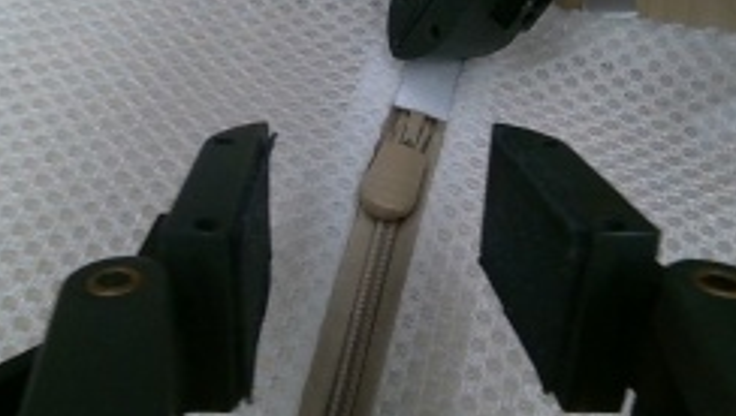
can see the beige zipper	yes
